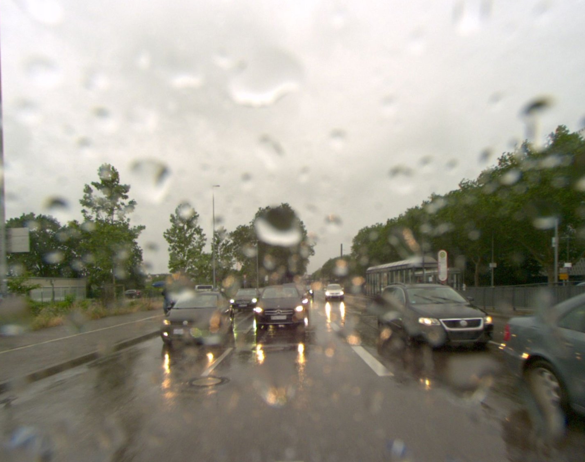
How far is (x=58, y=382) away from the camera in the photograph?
6.41m

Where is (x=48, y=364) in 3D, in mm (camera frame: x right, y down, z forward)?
(-5179, 2807, 7456)

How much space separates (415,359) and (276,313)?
18.7ft

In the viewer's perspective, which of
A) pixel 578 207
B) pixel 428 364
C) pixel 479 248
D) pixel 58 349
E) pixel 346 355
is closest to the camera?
pixel 428 364

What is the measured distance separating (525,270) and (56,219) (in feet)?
305

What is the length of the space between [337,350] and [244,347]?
8.39 ft

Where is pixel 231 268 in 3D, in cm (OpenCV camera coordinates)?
(-747, 466, 4481)

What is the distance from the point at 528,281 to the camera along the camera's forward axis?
7096 centimetres

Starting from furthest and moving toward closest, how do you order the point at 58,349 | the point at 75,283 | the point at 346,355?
1. the point at 75,283
2. the point at 58,349
3. the point at 346,355

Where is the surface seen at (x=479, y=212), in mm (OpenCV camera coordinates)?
(23107, -2051, 47293)

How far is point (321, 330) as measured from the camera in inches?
506

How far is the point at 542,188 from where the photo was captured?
41255 millimetres

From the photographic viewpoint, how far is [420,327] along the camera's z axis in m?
7.79

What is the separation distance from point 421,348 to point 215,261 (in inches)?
1328

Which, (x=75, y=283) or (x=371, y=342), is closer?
(x=371, y=342)

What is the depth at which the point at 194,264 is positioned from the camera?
31.9 m

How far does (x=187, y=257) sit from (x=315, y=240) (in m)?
47.4

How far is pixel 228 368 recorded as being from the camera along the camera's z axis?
7186mm

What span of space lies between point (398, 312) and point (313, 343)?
8.43ft

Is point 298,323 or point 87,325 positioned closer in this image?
point 298,323

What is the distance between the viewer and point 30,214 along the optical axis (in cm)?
7288

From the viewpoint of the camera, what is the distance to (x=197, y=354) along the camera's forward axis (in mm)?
8951

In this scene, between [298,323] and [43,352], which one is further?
[298,323]
